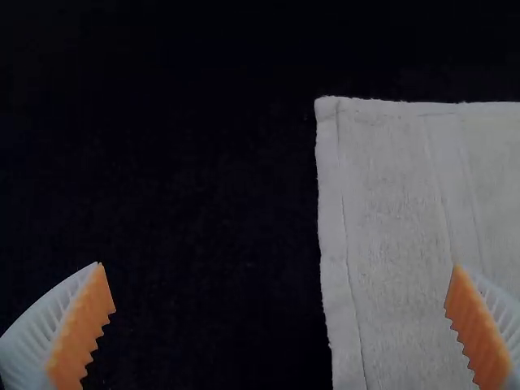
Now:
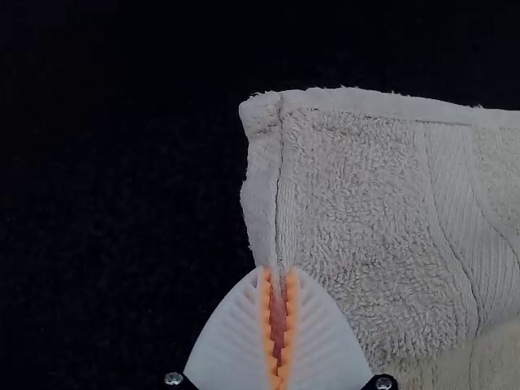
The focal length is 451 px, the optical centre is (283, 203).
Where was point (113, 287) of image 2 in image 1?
[206, 233]
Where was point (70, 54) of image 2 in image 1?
[181, 41]
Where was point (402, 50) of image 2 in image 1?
[459, 81]
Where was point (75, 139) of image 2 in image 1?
[185, 112]
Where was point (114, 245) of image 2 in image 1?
[211, 201]
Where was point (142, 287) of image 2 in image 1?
[231, 236]
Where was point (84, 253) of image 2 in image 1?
[184, 204]
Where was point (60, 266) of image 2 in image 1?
[160, 212]
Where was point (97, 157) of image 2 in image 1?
[204, 130]
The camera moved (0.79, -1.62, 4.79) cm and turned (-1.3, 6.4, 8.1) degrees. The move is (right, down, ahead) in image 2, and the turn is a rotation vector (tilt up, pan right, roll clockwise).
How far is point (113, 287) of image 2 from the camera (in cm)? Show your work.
In image 1: (206, 233)
Lens distortion: too large to triangulate
Estimated depth: about 16.3 cm
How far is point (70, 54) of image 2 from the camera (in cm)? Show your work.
In image 1: (181, 41)
Lens distortion: too large to triangulate
Estimated depth: about 21.0 cm
